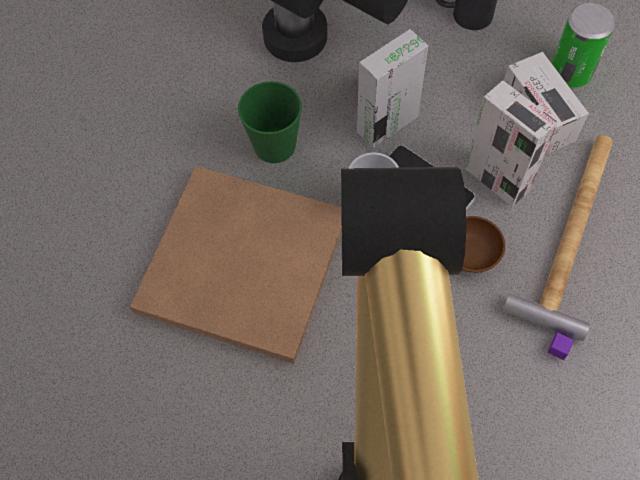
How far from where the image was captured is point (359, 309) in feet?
2.117

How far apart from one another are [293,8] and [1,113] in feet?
1.584

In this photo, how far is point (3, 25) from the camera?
4.419 feet

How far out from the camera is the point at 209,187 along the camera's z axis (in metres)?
1.177

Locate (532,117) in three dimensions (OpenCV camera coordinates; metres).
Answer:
(0.267, -0.154, 1.032)

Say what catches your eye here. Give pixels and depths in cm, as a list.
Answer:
- bowl (482, 245): 114.6 cm
- block (560, 346): 105.9 cm

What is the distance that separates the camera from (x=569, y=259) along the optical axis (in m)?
1.111

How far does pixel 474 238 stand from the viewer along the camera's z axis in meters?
1.151

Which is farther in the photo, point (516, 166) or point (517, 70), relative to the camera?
point (517, 70)

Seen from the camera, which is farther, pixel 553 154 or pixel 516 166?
pixel 553 154

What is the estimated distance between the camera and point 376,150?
122.4 cm

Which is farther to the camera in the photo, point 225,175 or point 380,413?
point 225,175

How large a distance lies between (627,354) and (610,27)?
46.0cm

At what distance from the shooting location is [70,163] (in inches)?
48.26

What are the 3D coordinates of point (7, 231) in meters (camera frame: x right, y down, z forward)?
(-0.449, -0.012, 1.177)

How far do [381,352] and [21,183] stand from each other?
2.723 ft

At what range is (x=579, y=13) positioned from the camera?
1.174 metres

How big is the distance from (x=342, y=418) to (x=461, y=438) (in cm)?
52.0
